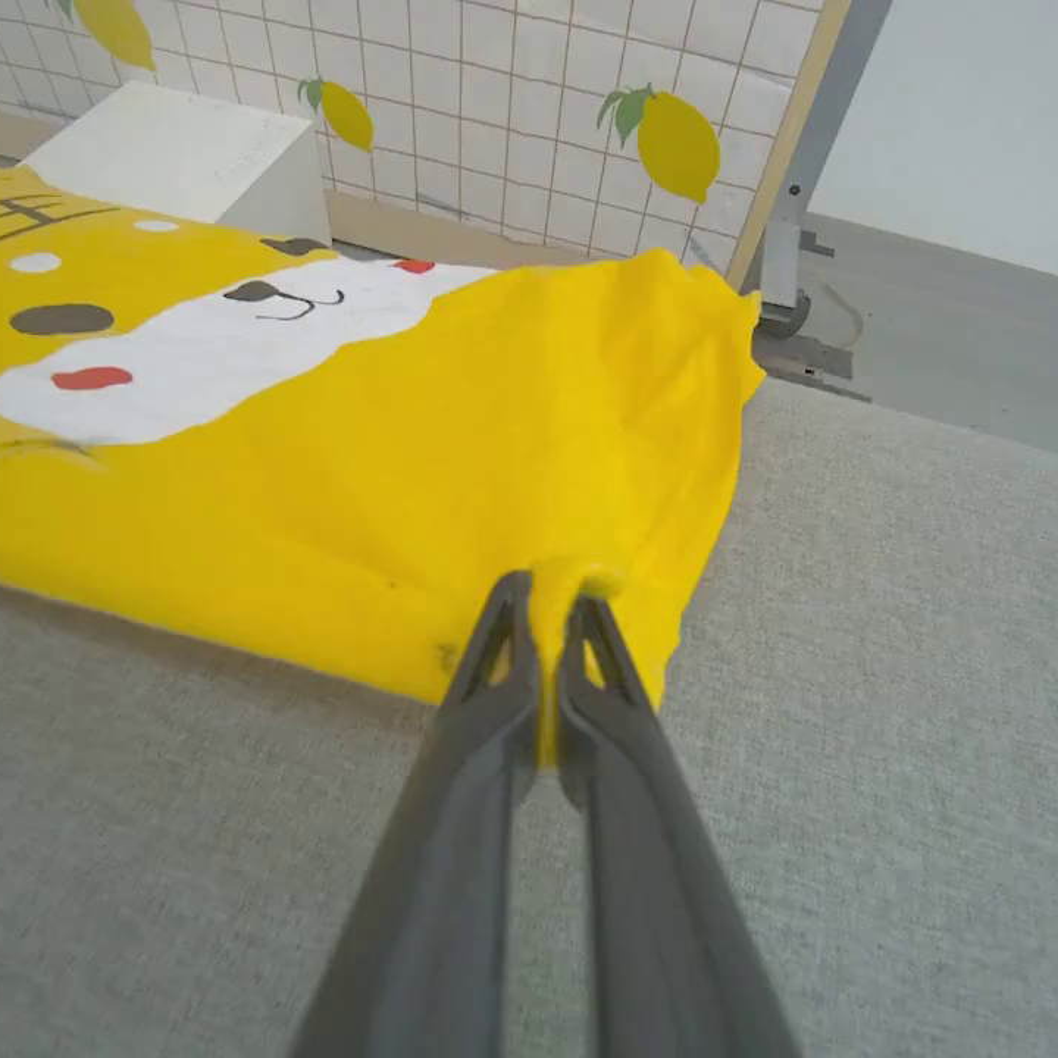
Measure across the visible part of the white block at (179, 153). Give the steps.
Physical span ≈ 25.2 cm
Endpoints: (65, 128), (320, 185)
Span in the image = √((320 - 65)² + (185 - 128)²) = 261 px
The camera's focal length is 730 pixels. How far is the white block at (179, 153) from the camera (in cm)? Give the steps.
Depth = focal length · physical span / span in the image = 730 · 25.2 / 261 = 70.5 cm
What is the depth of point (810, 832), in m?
0.18
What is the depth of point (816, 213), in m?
0.84
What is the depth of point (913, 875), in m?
0.17
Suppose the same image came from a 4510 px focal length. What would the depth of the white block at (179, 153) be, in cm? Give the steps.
Depth = focal length · physical span / span in the image = 4510 · 25.2 / 261 = 435.4 cm
